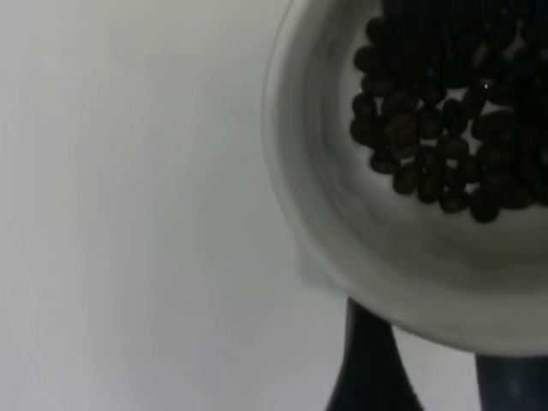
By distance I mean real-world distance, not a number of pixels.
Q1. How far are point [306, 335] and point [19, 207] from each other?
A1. 151 mm

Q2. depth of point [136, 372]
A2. 260 mm

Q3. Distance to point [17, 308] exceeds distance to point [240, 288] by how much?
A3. 47 mm

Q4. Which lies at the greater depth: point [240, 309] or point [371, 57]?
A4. Point [240, 309]

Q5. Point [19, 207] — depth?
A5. 256 mm

